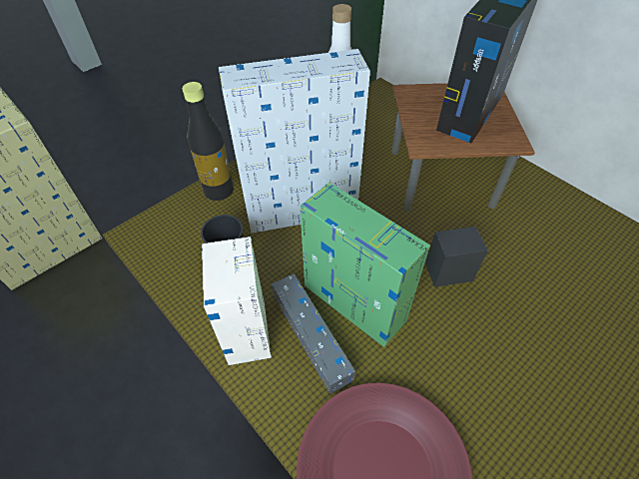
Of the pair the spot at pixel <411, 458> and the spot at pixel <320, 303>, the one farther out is the spot at pixel <320, 303>.
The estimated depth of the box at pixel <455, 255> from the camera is 685 mm.
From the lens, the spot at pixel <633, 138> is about 762 mm away.
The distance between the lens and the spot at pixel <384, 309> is 611 mm.
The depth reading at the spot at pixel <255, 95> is 606 mm.
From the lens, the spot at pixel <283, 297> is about 700 mm away.
